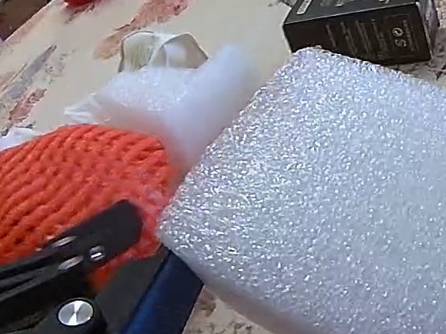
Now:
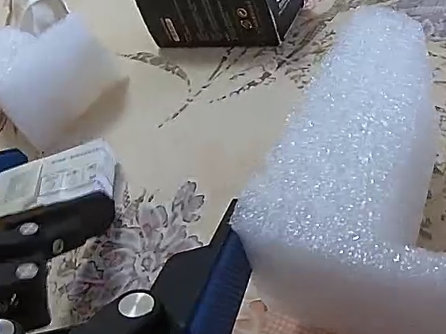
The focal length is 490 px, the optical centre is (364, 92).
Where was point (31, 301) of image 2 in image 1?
moved
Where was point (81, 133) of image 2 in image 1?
hidden
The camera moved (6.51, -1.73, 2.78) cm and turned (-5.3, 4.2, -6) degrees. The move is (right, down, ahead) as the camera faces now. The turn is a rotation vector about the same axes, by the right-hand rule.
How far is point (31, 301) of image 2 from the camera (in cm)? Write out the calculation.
Same point in image 1: it moved, so can't triangulate
Depth ≈ 11.1 cm
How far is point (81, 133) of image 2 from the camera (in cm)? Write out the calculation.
Same point in image 1: hidden, so can't triangulate
Depth ≈ 22.7 cm
